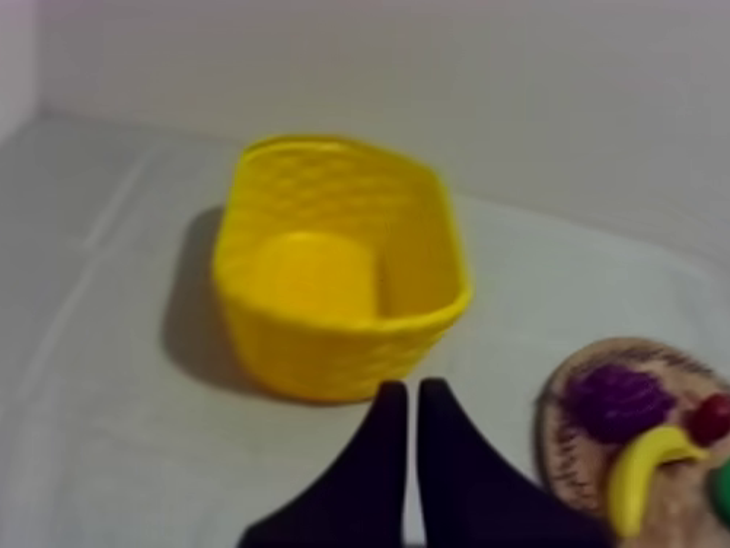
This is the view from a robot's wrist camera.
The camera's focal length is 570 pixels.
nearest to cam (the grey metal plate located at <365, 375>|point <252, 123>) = No grey metal plate visible.
additional distance point <63, 115> beyond the basket located at <338, 270> (meters) = 0.10
